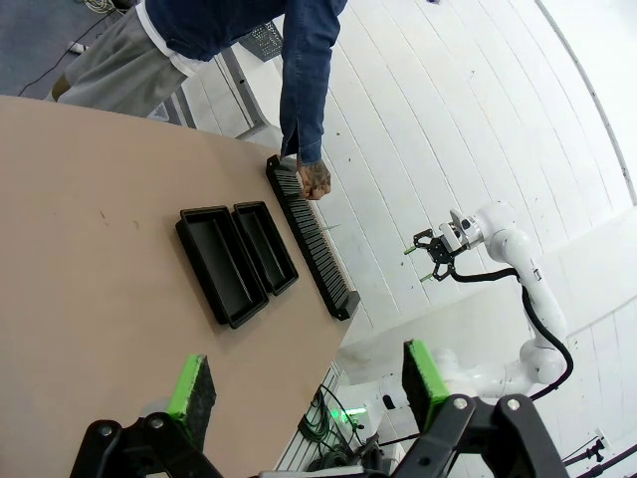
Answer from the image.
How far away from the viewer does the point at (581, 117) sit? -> 1.65 m
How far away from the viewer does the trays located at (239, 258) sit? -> 0.62 m
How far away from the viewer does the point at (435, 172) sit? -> 1.96 m
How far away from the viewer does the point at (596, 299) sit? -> 1.73 m
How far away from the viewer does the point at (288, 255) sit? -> 0.78 m
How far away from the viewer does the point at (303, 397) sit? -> 0.64 m
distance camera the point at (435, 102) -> 1.91 m
